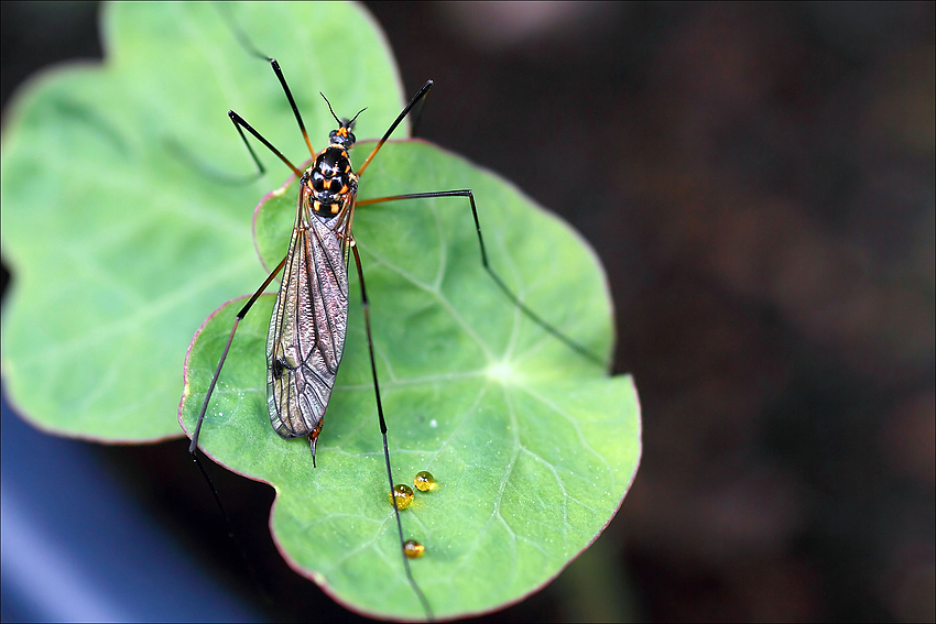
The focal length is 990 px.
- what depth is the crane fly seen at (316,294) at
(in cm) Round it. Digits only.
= 6
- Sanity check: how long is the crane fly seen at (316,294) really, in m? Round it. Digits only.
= 0.03
